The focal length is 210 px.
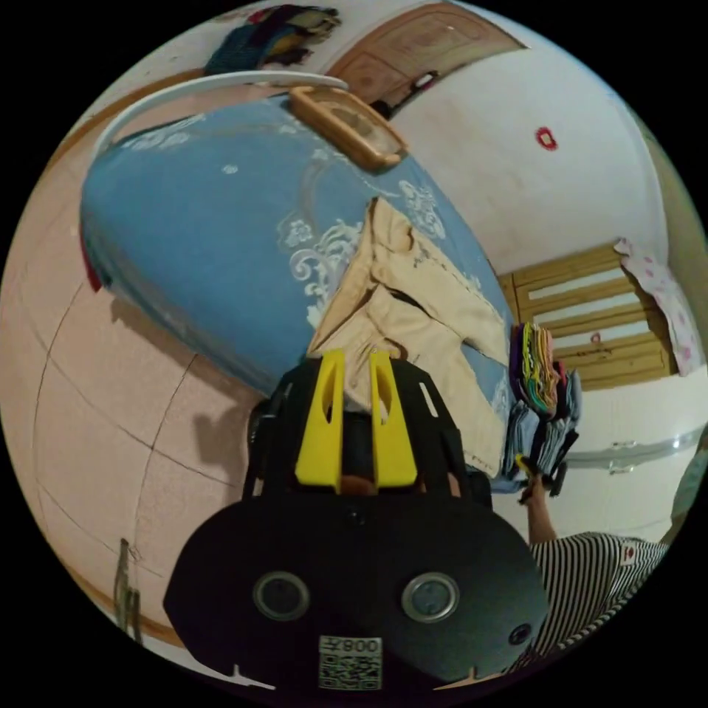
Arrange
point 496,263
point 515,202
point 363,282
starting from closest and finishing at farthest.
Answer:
point 363,282, point 515,202, point 496,263

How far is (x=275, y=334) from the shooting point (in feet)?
0.936

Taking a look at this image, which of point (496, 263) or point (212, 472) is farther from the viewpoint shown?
point (496, 263)

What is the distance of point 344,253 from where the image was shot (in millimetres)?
382

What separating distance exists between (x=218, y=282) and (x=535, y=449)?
68.06 inches

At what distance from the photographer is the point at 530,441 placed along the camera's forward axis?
919 millimetres

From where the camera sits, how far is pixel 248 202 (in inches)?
10.67

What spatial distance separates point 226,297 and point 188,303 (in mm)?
56

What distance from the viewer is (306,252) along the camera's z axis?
1.083 feet

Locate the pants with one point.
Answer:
[412,310]

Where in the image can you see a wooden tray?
(346,125)

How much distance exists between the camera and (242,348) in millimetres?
272

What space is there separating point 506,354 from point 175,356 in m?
1.594

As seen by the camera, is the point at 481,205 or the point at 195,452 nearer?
the point at 195,452

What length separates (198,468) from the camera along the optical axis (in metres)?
0.602

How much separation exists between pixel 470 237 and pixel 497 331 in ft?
1.676

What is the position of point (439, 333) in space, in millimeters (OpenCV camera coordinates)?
(196, -48, 451)

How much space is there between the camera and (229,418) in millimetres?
720

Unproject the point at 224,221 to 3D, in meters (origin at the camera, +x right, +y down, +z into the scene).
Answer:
(-0.201, -0.205, 0.246)
